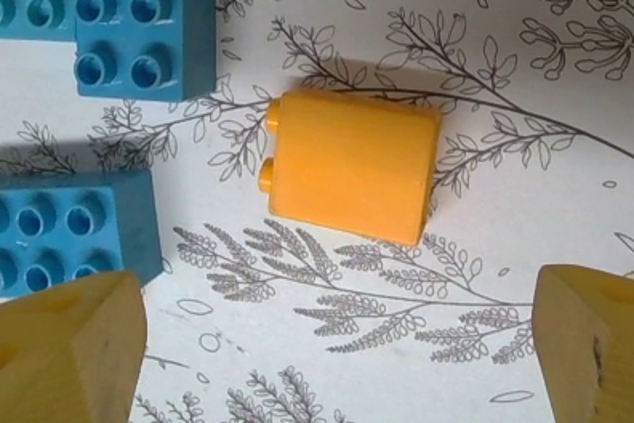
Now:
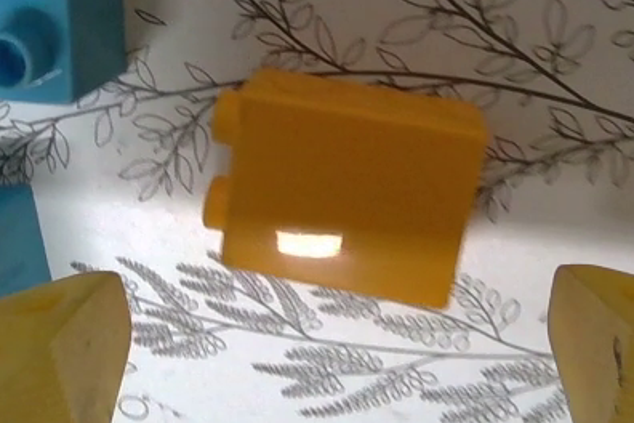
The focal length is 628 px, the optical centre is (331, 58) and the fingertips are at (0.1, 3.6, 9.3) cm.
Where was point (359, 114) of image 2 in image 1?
[355, 109]
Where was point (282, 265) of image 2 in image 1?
[308, 214]
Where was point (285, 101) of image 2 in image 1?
[310, 105]
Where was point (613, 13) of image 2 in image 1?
[529, 46]
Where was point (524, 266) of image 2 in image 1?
[483, 231]
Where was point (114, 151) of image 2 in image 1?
[205, 146]
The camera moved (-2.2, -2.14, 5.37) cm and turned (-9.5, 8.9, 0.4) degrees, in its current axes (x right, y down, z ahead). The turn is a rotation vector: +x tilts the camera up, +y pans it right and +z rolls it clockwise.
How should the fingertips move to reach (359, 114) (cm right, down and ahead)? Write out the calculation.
In image 1: (355, 109)
Lens distortion: small
With the camera's turn undone = (355, 109) rotated by (9.5, -8.9, -0.4) degrees = (257, 5)
Parallax in y = 5 - 114 = -109 px
Pixels from centre = 5 - 58 = -53 px
Depth = (focal length × move down - pixels from centre × move ahead) / parallax = (628 × (-2.14) - (-53) × 5.37) / (-109) = (-1343.92 - (-284.61)) / (-109) = -1059.31 / (-109) = 9.7 cm
Right of the camera = (x - centre x) × depth / focal length = (359 - 331) × 9.7 / 628 = 0.4 cm
Down from the camera = (y - centre y) × depth / focal length = (114 - 58) × 9.7 / 628 = 0.9 cm
Offset = (right, down, depth) - fingertips = (0.4, 0.9, 9.7) - (0.1, 3.6, 9.3) = (0.3, -2.7, 0.4) cm
Between the fingers? no
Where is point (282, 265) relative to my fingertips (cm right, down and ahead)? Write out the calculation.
In image 1: (308, 214)
Lens distortion: small
With the camera's turn undone = (308, 214) rotated by (9.5, -8.9, -0.4) degrees = (211, 109)
Parallax in y = 109 - 265 = -156 px
Pixels from centre = 109 - 58 = 51 px
Depth = (focal length × move down - pixels from centre × move ahead) / parallax = (628 × (-2.14) - 51 × 5.37) / (-156) = (-1343.92 - 273.87) / (-156) = -1617.79 / (-156) = 10.4 cm
Right of the camera = (x - centre x) × depth / focal length = (282 - 331) × 10.4 / 628 = -0.8 cm
Down from the camera = (y - centre y) × depth / focal length = (265 - 58) × 10.4 / 628 = 3.4 cm
Offset = (right, down, depth) - fingertips = (-0.8, 3.4, 10.4) - (0.1, 3.6, 9.3) = (-0.9, -0.2, 1.1) cm
Between the fingers? maybe
